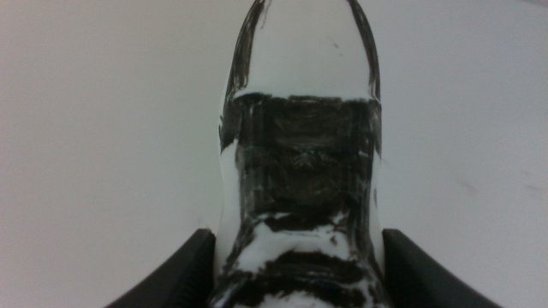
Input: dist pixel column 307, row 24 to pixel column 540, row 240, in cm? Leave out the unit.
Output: 16.4
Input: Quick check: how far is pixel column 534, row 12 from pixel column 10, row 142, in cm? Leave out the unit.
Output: 26.4
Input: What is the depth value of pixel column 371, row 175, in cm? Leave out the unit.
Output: 18.3
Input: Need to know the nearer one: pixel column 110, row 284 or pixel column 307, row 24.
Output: pixel column 307, row 24
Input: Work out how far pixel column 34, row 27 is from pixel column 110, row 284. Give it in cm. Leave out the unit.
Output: 12.8
